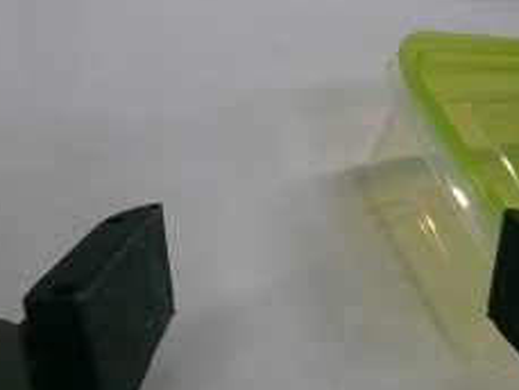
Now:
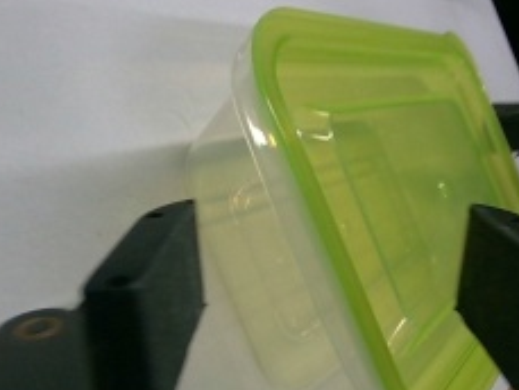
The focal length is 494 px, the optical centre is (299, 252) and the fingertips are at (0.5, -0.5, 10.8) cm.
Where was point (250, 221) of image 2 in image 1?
[426, 218]
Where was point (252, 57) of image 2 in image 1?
[401, 71]
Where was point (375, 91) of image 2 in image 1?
out of view
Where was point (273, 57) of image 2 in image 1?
[417, 68]
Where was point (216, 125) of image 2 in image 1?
[383, 143]
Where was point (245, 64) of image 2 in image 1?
[396, 77]
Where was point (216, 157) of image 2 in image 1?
[392, 171]
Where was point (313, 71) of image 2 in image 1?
[460, 78]
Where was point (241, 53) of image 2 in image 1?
[389, 69]
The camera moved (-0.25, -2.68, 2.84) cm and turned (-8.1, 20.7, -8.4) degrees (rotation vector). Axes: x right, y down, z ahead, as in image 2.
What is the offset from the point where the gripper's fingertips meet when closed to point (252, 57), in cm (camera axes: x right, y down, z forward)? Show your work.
In image 1: (401, 71)
Lens distortion: small
Without the rotation = (401, 71) rotated by (8.1, -20.7, 8.4) degrees = (254, -4)
Shift in y = -4 - 57 = -61 px
Pixels from centre = -4 - 252 = -256 px
Depth = (focal length * move down - pixels from centre * move ahead) / shift = (494 * (-2.68) - (-256) * 2.84) / (-61) = (-1323.92 - (-727.04)) / (-61) = -596.88 / (-61) = 9.8 cm
Right of the camera = (x - centre x) * depth / focal length = (252 - 299) * 9.8 / 494 = -0.9 cm
Down from the camera = (y - centre y) * depth / focal length = (57 - 252) * 9.8 / 494 = -3.9 cm
From the fingertips = (right, down, depth) - fingertips = (-0.9, -3.9, 9.8) - (0.5, -0.5, 10.8) = (-1.4, -3.4, -1.0) cm
Between the fingers? no
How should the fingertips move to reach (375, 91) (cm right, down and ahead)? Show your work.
In image 1: out of view, so can't triangulate
Depth ~ 16.2 cm
Right of the camera = (x - centre x) * depth / focal length = (375 - 299) * 16.2 / 494 = 2.5 cm
Down from the camera = (y - centre y) * depth / focal length = (91 - 252) * 16.2 / 494 = -5.3 cm
From the fingertips = (right, down, depth) - fingertips = (2.5, -5.3, 16.2) - (0.5, -0.5, 10.8) = (2.0, -4.8, 5.4) cm
Between the fingers? no
